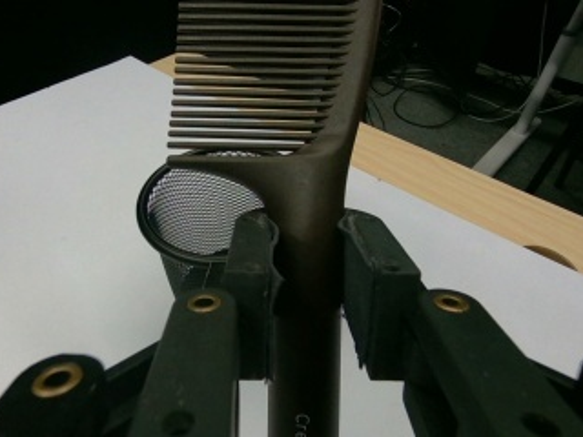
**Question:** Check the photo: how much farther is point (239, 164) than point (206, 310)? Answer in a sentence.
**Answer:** That's about 3.0 cm.

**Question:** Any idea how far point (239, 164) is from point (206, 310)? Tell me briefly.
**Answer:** Estimated: 4.2 cm.

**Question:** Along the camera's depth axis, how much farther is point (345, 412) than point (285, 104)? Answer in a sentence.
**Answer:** Point (345, 412) sits 12.0 cm further back.

